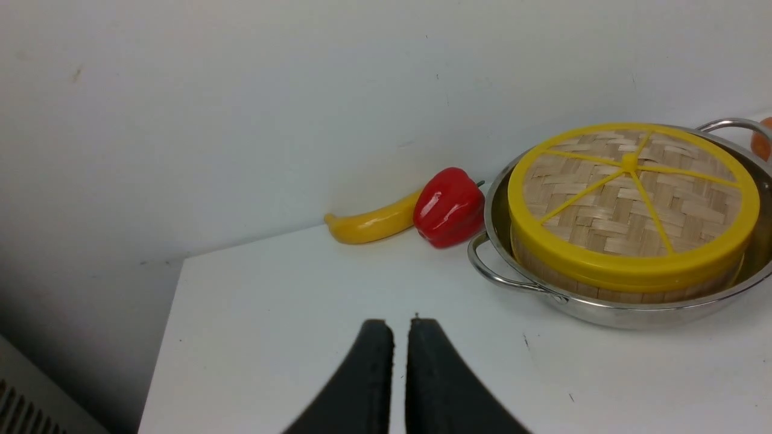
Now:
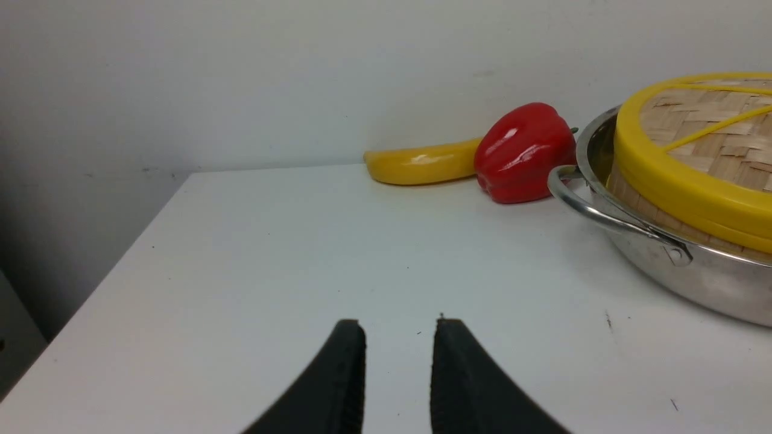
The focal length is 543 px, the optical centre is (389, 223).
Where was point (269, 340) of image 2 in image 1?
[296, 406]
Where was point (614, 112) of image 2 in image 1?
[508, 173]
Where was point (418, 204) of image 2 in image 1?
[377, 259]
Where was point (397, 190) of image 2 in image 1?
[358, 247]
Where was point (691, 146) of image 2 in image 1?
[557, 217]
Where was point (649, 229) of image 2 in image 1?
[537, 286]
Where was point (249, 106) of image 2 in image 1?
[222, 202]
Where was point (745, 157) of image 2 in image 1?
[591, 225]
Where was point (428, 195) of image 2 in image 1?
[383, 249]
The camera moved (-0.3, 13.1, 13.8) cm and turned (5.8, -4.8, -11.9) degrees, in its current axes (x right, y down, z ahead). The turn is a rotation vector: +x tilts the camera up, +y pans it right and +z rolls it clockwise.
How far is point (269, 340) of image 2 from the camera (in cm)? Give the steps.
In image 1: (296, 406)
Lens distortion: small
Corrected for the turn = (296, 406) rotated by (-5.8, 4.8, 11.9) degrees = (297, 447)
Parallax in y = 447 - 340 = 107 px
Pixels from centre = 447 - 223 = 224 px
Depth = (focal length * move down - pixels from centre * move ahead) / parallax = (543 * 13.1 - 224 * 13.8) / 107 = (7113.3 - 3091.2) / 107 = 4022.1 / 107 = 37.6 cm
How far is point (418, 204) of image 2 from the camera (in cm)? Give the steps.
In image 1: (377, 259)
Lens distortion: small
Corrected for the turn = (377, 259) rotated by (-5.8, 4.8, 11.9) degrees = (409, 316)
Parallax in y = 316 - 204 = 112 px
Pixels from centre = 316 - 223 = 93 px
Depth = (focal length * move down - pixels from centre * move ahead) / parallax = (543 * 13.1 - 93 * 13.8) / 112 = (7113.3 - 1283.4) / 112 = 5829.9 / 112 = 52.1 cm
